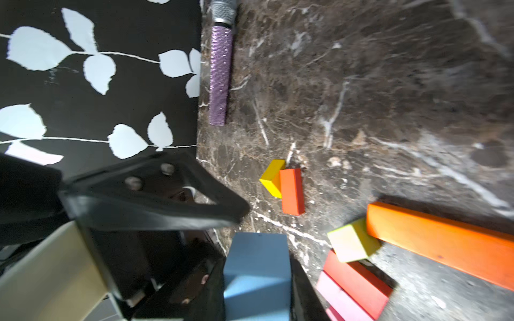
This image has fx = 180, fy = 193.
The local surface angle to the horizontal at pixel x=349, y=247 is 0°.
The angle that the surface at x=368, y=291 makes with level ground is 1°.
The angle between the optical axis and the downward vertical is 54°.
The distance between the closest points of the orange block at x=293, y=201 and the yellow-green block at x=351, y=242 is 5.7 cm.
